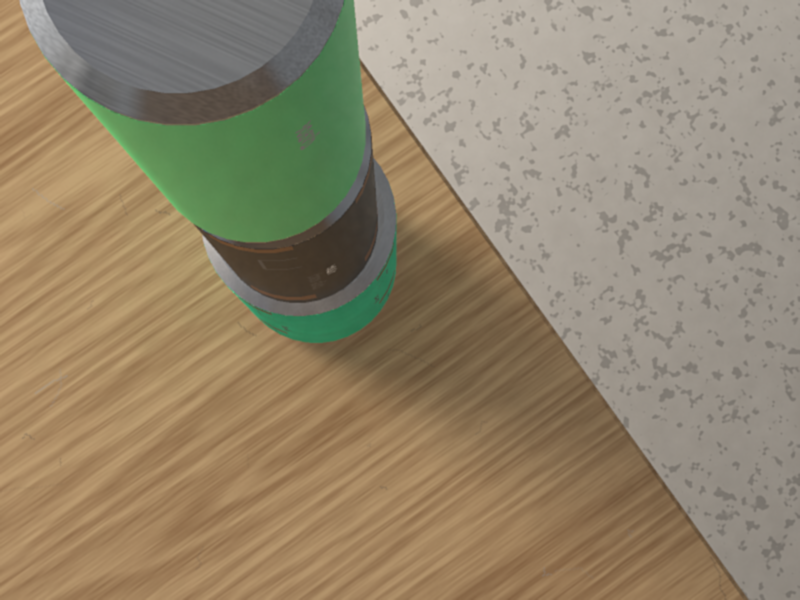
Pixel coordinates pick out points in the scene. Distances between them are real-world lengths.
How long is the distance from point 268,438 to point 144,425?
5.1 centimetres

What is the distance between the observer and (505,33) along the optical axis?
1.314m

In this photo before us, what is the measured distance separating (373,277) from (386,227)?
0.057 ft

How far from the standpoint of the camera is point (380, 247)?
499mm

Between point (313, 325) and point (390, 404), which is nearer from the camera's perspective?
point (313, 325)

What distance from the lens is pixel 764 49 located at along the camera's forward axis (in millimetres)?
1313

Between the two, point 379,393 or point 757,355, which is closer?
point 379,393

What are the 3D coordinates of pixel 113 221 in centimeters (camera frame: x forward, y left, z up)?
(62.3, 12.0, 3.3)

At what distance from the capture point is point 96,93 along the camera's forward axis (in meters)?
0.233

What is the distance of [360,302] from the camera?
52.4cm

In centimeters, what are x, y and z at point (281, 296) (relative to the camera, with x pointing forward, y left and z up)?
(47.5, 3.8, 0.1)

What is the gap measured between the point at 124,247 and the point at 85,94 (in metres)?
0.393

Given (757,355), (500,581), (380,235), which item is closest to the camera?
(380,235)

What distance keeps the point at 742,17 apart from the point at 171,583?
2.923 ft

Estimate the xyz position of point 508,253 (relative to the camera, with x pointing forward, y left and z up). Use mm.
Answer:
(1293, -94, 40)

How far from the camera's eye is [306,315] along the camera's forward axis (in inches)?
19.70

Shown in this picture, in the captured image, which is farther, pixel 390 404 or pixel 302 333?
pixel 390 404

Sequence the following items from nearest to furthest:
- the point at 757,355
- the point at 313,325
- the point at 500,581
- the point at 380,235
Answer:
1. the point at 380,235
2. the point at 313,325
3. the point at 500,581
4. the point at 757,355

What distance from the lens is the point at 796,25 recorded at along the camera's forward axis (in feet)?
4.317

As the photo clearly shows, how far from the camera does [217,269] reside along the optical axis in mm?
501

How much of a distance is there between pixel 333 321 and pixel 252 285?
0.234ft

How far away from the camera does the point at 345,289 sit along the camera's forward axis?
497mm

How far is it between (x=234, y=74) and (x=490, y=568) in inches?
16.08
